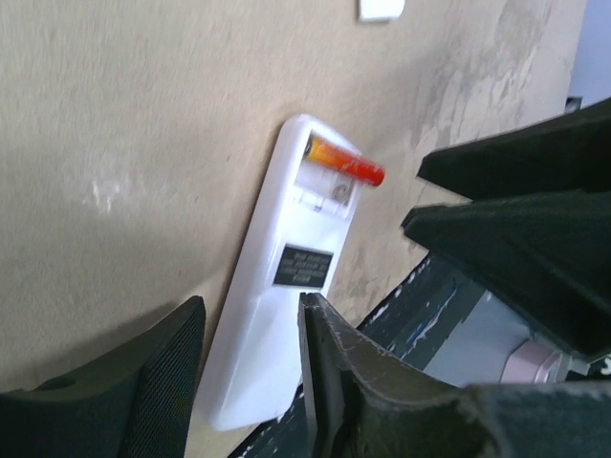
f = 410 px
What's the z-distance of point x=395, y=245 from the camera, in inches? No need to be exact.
approx. 11 inches
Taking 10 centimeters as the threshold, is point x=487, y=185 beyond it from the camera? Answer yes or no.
yes
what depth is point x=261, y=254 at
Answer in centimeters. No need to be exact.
approx. 16 centimeters
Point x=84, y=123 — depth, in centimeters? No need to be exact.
approx. 11 centimeters
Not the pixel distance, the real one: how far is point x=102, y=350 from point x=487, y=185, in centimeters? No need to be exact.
approx. 17 centimeters
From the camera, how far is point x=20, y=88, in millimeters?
approx. 96 millimeters
